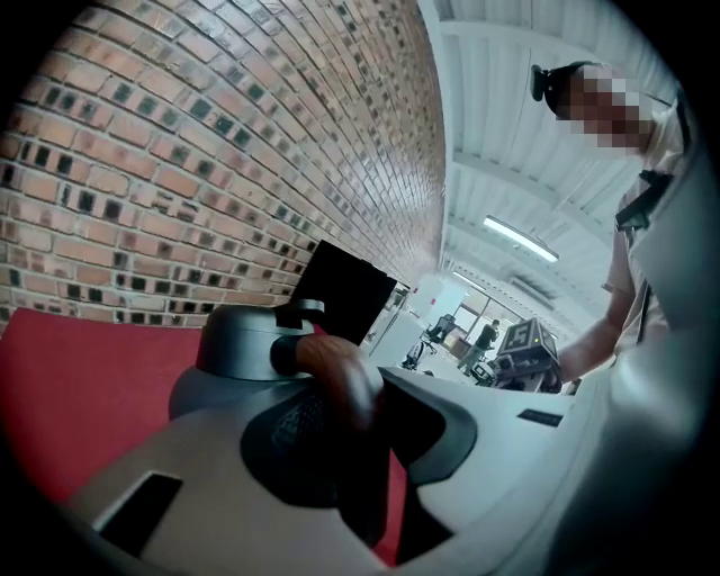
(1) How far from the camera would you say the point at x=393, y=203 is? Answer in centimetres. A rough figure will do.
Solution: 111 centimetres
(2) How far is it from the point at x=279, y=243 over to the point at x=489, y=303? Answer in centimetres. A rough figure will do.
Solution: 659 centimetres
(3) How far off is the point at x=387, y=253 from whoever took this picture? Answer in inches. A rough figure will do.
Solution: 59 inches
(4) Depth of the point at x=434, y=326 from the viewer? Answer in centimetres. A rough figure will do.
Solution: 478 centimetres
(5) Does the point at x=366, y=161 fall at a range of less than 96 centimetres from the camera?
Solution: yes
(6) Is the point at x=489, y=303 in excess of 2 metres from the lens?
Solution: yes
